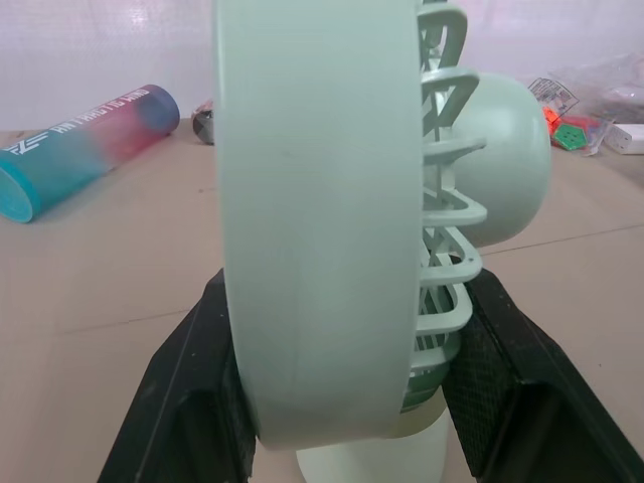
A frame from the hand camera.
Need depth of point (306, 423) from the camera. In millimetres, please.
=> 64
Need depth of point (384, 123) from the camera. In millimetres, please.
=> 57
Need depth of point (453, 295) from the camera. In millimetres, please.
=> 68
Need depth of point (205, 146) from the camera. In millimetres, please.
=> 510
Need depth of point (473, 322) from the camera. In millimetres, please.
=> 66
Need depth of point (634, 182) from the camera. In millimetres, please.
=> 440
